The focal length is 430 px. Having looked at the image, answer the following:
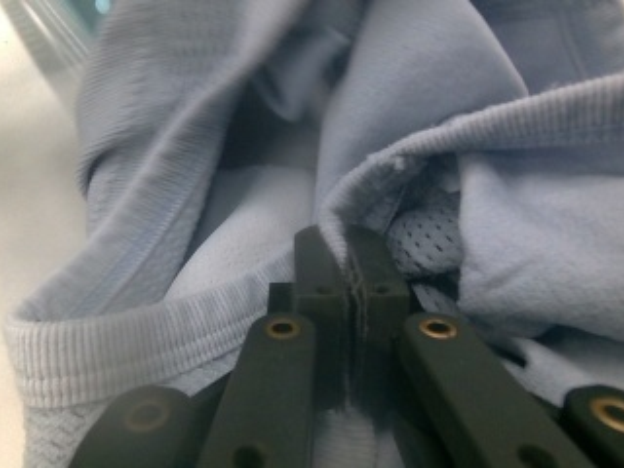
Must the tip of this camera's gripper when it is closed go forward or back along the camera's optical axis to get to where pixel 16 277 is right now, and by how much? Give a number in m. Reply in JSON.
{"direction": "forward", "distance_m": 0.048}

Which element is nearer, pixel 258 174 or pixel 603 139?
pixel 603 139

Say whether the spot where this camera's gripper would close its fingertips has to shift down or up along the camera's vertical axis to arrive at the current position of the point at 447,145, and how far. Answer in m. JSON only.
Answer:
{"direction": "up", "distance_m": 0.025}

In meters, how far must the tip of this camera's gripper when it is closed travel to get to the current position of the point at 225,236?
0.03

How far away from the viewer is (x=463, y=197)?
3.52 inches

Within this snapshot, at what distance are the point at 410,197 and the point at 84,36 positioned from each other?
0.852ft

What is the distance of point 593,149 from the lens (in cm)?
8.3

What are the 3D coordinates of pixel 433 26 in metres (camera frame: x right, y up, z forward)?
(0.027, 0.047, 0.095)

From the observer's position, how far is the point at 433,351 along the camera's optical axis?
0.06 metres

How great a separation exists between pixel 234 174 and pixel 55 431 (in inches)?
3.54

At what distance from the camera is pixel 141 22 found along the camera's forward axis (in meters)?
0.12

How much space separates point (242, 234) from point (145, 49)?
0.06 metres

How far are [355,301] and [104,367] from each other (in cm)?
5.3

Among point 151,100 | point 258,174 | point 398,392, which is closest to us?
point 398,392

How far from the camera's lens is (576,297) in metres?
0.07

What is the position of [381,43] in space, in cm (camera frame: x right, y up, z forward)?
(1.6, 4.5, 10.0)

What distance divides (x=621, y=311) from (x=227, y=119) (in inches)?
4.19

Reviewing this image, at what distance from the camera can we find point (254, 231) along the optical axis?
0.367ft

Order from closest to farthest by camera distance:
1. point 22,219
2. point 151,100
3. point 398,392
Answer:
point 398,392 < point 151,100 < point 22,219

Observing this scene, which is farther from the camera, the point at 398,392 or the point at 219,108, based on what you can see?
the point at 219,108

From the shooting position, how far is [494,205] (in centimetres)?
8.6

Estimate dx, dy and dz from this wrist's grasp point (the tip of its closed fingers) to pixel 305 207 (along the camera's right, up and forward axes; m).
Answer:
(-0.007, 0.014, 0.013)

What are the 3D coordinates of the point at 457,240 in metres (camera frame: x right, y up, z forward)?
(0.032, -0.001, 0.094)

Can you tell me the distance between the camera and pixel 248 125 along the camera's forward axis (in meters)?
0.14

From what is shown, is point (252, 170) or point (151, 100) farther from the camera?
point (252, 170)

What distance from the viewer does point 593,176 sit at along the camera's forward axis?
83 mm
